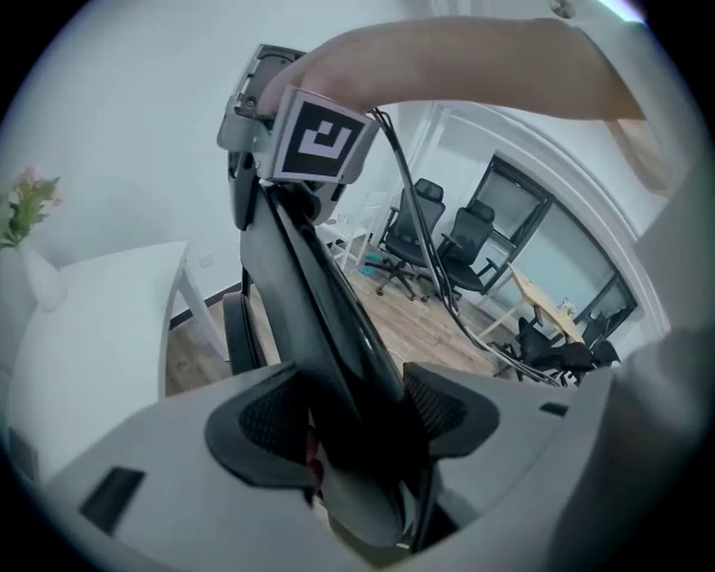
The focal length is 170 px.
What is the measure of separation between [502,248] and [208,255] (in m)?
3.150

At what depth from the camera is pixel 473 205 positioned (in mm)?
1574

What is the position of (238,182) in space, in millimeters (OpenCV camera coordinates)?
(-117, -99, 131)

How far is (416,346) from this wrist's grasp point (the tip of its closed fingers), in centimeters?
141.6

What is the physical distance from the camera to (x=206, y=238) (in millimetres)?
758

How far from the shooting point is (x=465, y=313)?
1918mm

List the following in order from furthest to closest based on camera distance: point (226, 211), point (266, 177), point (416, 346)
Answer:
point (416, 346)
point (226, 211)
point (266, 177)

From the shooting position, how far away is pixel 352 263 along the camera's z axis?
195.7 cm

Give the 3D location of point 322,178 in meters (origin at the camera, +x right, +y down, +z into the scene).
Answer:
(-0.026, -0.080, 0.116)

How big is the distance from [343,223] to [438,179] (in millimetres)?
1374

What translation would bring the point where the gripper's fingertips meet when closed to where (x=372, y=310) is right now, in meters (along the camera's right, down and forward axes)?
(0.137, 0.194, 1.398)

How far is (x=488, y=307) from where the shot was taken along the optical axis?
7.060ft

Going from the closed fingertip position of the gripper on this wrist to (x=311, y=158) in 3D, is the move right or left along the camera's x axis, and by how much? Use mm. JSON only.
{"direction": "left", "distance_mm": 39}

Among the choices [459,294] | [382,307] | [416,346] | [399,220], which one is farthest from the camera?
[459,294]

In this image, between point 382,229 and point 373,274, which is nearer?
point 373,274

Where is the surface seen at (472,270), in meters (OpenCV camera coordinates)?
(1.395, -0.144, 1.799)

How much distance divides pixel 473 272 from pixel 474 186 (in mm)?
1037

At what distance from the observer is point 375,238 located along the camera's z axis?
241.7 cm

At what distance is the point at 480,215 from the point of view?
157.4 centimetres

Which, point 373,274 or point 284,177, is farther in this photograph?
point 373,274

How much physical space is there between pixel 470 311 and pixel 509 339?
769 mm

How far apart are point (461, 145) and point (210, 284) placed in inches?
109.92

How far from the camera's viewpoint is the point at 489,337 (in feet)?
5.595

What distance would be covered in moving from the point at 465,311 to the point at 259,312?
2.292 m

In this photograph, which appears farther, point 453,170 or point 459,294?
point 459,294

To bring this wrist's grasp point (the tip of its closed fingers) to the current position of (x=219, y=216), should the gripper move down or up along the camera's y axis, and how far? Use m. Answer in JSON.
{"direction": "up", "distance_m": 0.433}

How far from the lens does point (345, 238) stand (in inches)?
56.01
